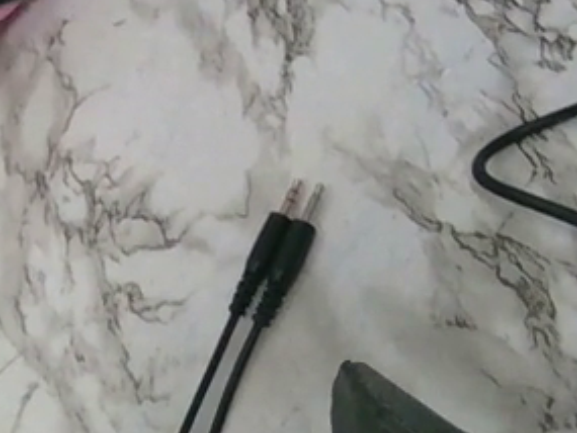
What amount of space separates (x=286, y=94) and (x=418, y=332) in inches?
4.09

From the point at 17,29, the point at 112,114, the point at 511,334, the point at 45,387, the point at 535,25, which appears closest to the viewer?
the point at 511,334

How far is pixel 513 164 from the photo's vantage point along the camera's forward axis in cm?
25.6

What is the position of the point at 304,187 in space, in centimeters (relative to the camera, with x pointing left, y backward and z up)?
(-0.4, -28.7, 0.9)

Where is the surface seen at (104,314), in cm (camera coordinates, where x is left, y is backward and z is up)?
(6.5, -30.1, -3.4)

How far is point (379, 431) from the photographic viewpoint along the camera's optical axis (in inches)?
4.43

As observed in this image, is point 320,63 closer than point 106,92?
Yes

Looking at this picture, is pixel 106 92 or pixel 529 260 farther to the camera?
pixel 106 92

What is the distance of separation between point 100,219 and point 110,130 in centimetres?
4.1

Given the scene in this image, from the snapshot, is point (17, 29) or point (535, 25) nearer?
point (535, 25)

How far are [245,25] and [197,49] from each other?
22 mm

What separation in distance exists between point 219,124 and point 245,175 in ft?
0.09

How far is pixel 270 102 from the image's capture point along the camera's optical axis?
1.020 feet

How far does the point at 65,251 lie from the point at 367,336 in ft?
0.43

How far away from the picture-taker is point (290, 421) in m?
0.25

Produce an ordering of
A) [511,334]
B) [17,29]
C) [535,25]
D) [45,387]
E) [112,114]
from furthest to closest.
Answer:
[17,29] → [112,114] → [45,387] → [535,25] → [511,334]

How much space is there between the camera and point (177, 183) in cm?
31.4

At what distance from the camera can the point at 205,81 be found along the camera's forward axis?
331 millimetres

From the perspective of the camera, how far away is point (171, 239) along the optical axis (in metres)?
0.30

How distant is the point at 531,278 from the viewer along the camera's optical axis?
23.8cm

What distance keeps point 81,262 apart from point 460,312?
0.14m

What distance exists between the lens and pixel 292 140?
11.72 inches

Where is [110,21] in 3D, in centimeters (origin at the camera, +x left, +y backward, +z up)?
(7.8, -37.8, 8.4)
